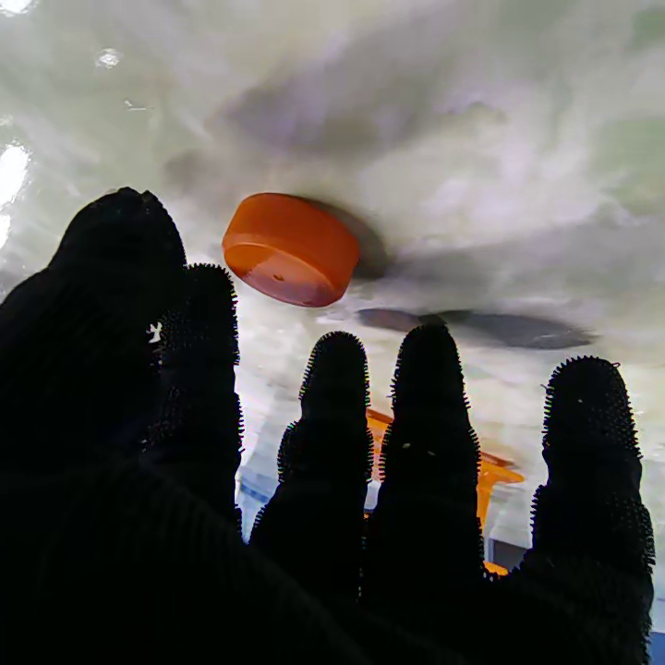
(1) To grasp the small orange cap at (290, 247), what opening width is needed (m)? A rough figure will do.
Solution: approximately 0.03 metres
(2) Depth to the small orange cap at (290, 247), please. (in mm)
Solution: approximately 118 millimetres
